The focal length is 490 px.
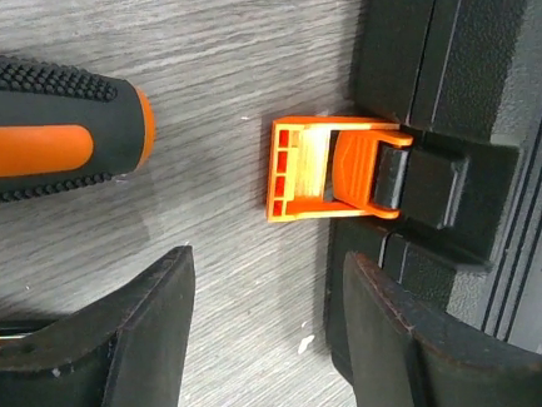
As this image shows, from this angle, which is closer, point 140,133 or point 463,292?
point 140,133

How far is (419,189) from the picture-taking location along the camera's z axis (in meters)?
0.171

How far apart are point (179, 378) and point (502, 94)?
0.393ft

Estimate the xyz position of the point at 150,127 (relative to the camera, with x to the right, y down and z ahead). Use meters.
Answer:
(-0.029, -0.018, 0.117)

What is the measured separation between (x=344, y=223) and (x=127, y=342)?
0.435 ft

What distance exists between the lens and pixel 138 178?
146 millimetres

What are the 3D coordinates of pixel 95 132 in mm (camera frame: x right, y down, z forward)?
(-37, -15, 105)

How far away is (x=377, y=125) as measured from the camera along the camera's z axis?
177mm

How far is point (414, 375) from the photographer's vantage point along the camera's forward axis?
73 millimetres

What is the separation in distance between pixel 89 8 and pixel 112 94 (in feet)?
0.091

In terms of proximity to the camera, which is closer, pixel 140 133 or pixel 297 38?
pixel 140 133

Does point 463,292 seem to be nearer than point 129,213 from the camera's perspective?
No

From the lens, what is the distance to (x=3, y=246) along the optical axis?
12.8 cm

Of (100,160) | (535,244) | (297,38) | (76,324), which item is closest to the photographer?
(76,324)

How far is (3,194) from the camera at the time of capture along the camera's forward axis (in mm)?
98

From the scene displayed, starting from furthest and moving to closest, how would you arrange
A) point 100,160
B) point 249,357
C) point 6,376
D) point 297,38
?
point 249,357 > point 297,38 > point 100,160 > point 6,376

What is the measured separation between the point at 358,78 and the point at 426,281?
0.078 meters

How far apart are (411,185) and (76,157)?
4.49 inches

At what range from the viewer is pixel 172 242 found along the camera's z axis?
162 mm

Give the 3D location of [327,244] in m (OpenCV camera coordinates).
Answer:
(0.025, 0.018, 0.215)

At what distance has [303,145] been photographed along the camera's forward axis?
0.577ft

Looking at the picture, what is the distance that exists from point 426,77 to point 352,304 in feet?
0.259

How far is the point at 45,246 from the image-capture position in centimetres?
13.5
